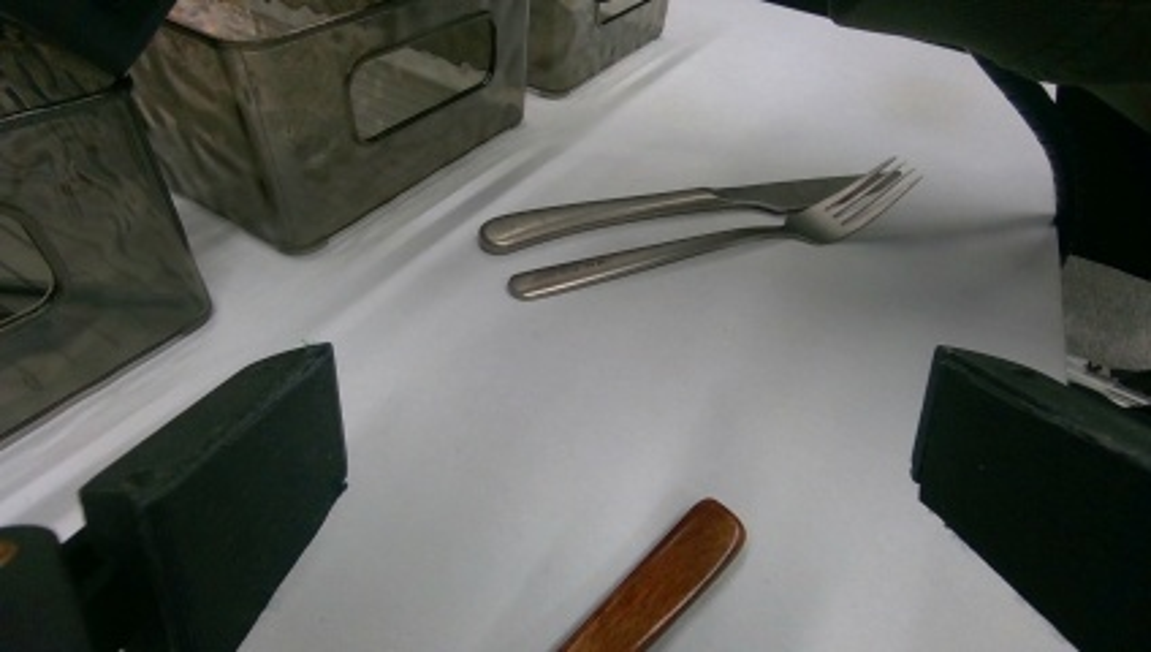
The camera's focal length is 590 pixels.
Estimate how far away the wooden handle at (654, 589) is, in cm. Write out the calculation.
Actual size ~ 1.4 cm
Edges: (633, 569), (678, 612)
Apparent size = sqrt((678 - 633)**2 + (612 - 569)**2) = 62 px
Distance from the camera = focal length * actual size / apparent size = 590 * 1.4 / 62 = 13.3 cm
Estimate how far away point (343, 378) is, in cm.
18.2
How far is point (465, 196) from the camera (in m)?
0.257
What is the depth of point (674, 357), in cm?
20.4
